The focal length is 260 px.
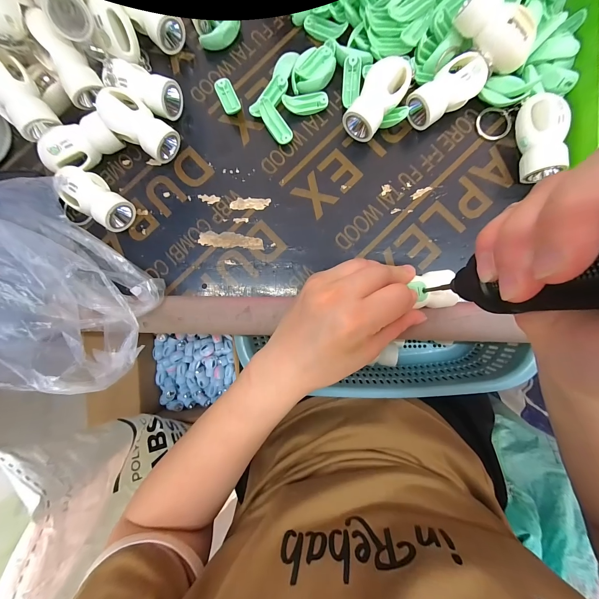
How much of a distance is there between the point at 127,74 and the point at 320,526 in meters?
0.401

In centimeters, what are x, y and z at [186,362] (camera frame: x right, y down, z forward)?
(-35.7, 20.1, 83.8)

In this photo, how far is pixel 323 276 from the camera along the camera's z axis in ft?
0.585

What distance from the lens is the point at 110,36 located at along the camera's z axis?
226 millimetres

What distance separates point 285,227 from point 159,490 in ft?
0.871

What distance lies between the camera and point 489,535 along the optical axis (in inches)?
8.04

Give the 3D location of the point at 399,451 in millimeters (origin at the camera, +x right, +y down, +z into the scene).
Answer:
(101, 153, 267)

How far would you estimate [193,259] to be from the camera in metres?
0.243

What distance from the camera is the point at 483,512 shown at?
0.787ft

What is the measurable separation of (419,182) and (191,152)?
0.212m

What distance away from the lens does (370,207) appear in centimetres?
24.0

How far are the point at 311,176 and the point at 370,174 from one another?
5.4 centimetres

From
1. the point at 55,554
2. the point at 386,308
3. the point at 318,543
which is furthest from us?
the point at 55,554

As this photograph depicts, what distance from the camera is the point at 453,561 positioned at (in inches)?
6.65

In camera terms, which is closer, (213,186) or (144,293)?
(144,293)

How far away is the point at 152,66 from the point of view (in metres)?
0.258

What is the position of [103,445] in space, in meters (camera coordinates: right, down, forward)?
(-0.337, 0.252, 0.456)

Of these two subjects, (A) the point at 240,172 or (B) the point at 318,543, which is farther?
(A) the point at 240,172

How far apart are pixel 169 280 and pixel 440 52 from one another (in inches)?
12.06

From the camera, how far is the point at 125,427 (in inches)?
20.46

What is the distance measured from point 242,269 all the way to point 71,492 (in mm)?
408

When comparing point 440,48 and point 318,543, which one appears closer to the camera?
point 318,543

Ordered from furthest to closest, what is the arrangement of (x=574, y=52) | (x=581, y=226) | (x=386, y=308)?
(x=574, y=52)
(x=386, y=308)
(x=581, y=226)
